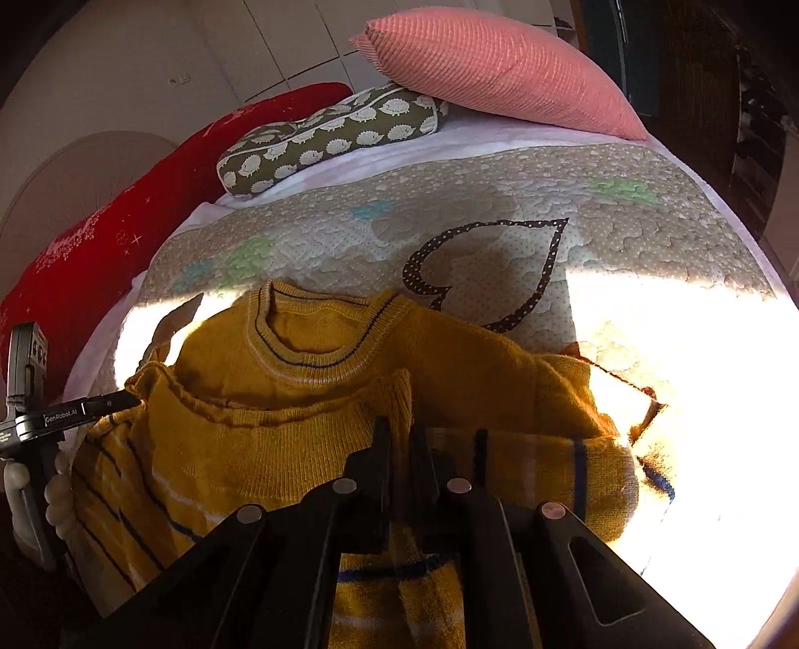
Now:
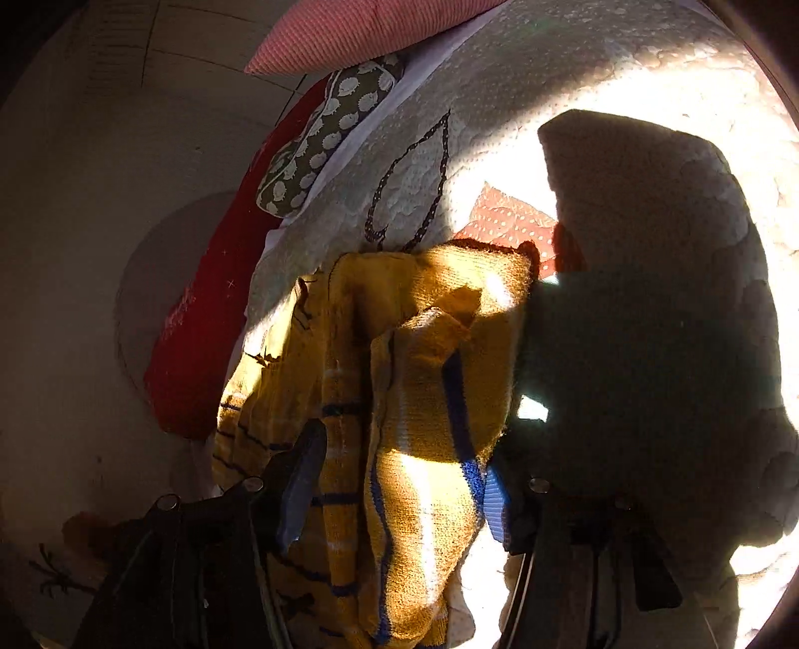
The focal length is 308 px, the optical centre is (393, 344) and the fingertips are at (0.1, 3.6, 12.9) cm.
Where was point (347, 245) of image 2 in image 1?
[360, 276]
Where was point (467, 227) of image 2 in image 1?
[581, 345]
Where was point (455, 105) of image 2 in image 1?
[576, 218]
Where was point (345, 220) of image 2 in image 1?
[364, 246]
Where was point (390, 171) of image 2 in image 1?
[464, 229]
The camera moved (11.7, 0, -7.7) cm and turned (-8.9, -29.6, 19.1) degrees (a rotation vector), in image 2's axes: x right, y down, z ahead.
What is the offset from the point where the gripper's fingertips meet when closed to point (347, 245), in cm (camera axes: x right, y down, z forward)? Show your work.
Match in image 1: (360, 276)
Lens distortion: small
With the camera's turn undone = (360, 276) rotated by (8.9, 29.6, -19.1) degrees = (493, 205)
Disparity in x = 493 − 347 = 146 px
Pixels from centre = 493 − 393 = 100 px
Depth = (focal length × move right − pixels from centre × move ahead) ÷ disparity = (308 × 11.7 − 100 × (-7.7)) ÷ 146 = (3603.6 − (-770)) ÷ 146 = 4373.6 ÷ 146 = 30.0 cm
Right of the camera ≈ -4.7 cm
Down from the camera ≈ -10.0 cm
From the fingertips = (right, down, depth) − fingertips = (-4.7, -10.0, 30.0) − (0.1, 3.6, 12.9) = (-4.8, -13.6, 17.1) cm
Would the fingertips close on that exact spot? no
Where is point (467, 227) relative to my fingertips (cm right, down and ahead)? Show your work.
Match in image 1: (581, 345)
Lens distortion: too large to triangulate
Estimated depth ≈ 14.9 cm
Right of the camera ≈ 3.8 cm
Down from the camera ≈ -6.1 cm
From the fingertips = (right, down, depth) − fingertips = (3.8, -6.1, 14.9) − (0.1, 3.6, 12.9) = (3.7, -9.7, 2.0) cm
Would the fingertips close on that exact spot? no
